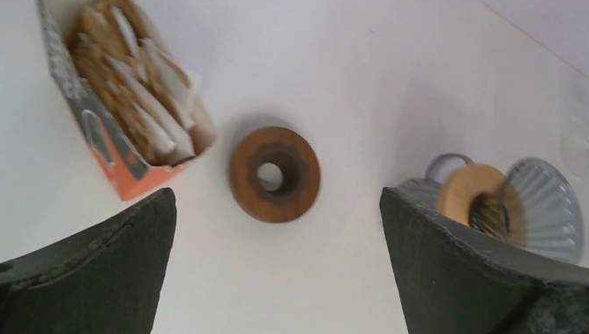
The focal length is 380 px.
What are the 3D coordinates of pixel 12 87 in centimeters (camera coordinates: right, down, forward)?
(-24.7, -6.9, 31.8)

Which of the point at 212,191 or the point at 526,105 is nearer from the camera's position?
the point at 212,191

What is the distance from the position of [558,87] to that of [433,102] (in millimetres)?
321

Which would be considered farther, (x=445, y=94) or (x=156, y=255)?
(x=445, y=94)

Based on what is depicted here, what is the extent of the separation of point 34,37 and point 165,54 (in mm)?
177

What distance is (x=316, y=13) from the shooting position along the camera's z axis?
47.9cm

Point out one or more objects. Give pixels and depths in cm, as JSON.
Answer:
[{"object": "paper coffee filters", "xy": [131, 89], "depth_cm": 25.0}]

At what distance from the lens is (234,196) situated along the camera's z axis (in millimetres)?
369

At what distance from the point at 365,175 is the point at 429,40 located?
0.817 ft

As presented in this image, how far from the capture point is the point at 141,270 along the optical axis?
0.369 feet

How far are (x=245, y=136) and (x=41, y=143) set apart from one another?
0.622 feet

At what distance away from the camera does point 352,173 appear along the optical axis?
0.460m

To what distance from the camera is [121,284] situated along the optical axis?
0.325ft

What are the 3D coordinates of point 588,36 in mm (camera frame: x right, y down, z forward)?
(500, -222, 647)

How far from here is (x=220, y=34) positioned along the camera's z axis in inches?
16.32

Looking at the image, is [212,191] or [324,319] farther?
[324,319]

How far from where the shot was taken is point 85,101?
263 millimetres

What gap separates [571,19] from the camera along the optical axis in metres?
0.624
